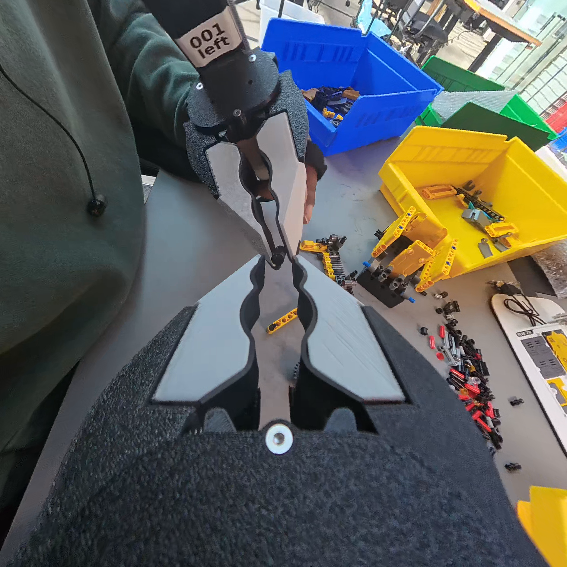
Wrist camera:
Tell me the distance from the viewpoint to the surface at 448,488. (in centimeters) Answer in a sentence.
From the lens, the surface at 448,488 is about 4.5 centimeters away.
Estimate the distance from the camera to the surface at 57,258. (in centimeters) Answer in a sentence.
The scene depth at the surface at 57,258 is 15.6 centimeters.
What is the true 3D distance from the surface at 57,258 to the surface at 448,488 in centimeters? Answer in a sentence.
Between the surface at 57,258 and the surface at 448,488, the distance is 21.5 centimeters.
Of the two, the surface at 288,457 and the surface at 50,44, which one is farther back? Answer in a sentence.
Depth comparison of the surface at 288,457 and the surface at 50,44: the farther is the surface at 50,44.
